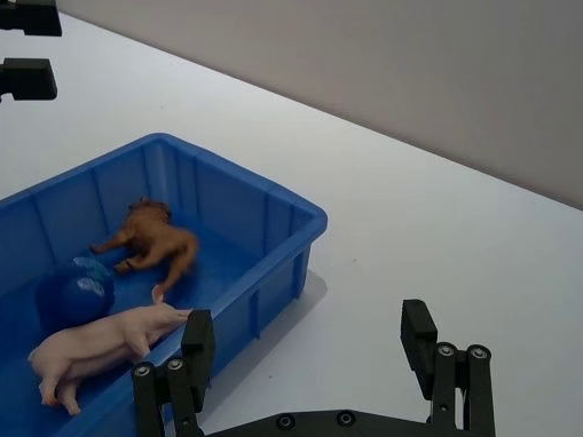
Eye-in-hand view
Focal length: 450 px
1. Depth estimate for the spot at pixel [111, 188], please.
362 mm
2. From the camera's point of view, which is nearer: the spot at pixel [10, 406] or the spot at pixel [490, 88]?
the spot at pixel [10, 406]
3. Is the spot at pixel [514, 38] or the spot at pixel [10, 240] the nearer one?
the spot at pixel [10, 240]
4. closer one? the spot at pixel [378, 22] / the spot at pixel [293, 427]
the spot at pixel [293, 427]
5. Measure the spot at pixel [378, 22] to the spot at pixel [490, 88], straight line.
146 mm
